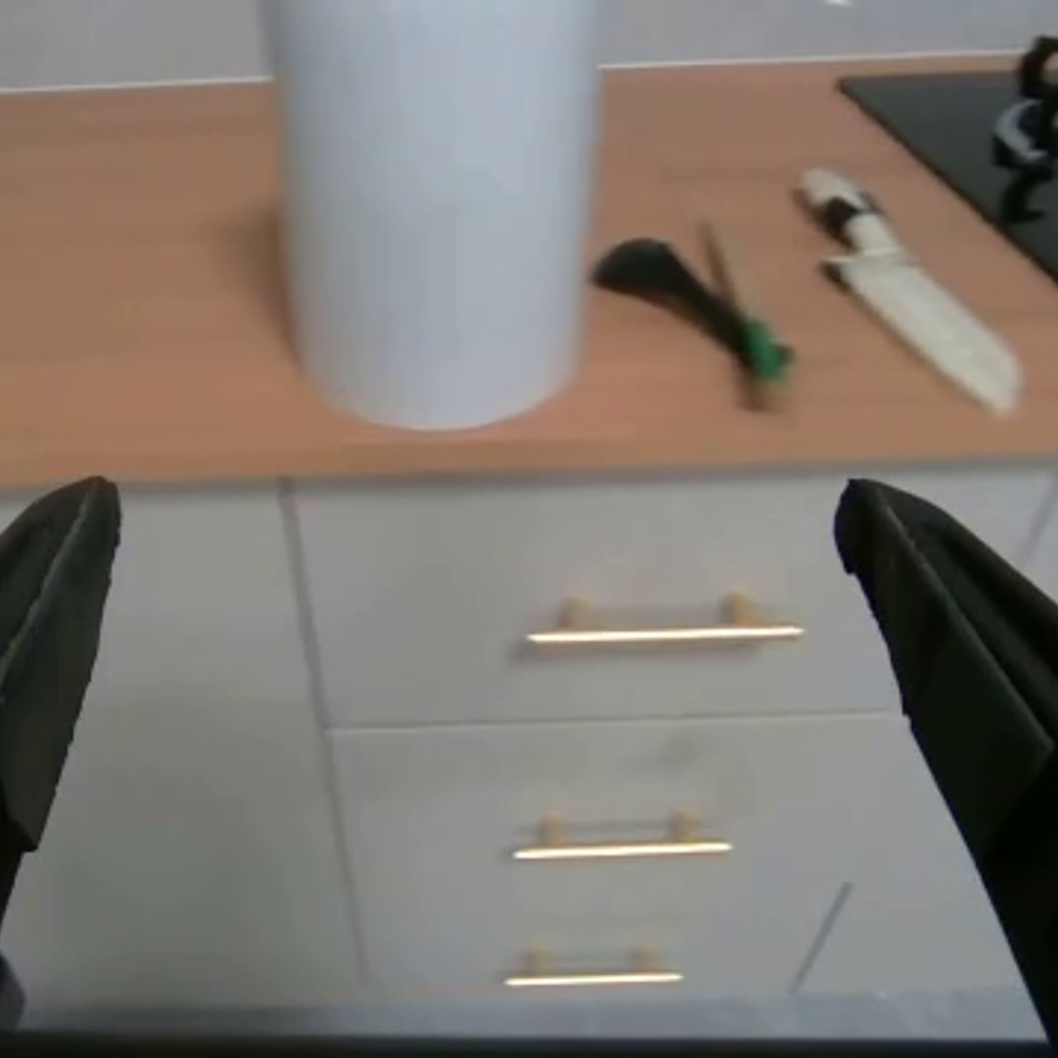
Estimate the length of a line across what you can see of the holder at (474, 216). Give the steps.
True size ≈ 13.1 cm
Opposite edges: (283, 216), (589, 216)
Apparent size = 589 − 283 = 306 px
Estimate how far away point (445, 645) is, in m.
0.543
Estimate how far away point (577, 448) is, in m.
0.435
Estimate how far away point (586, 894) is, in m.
0.740
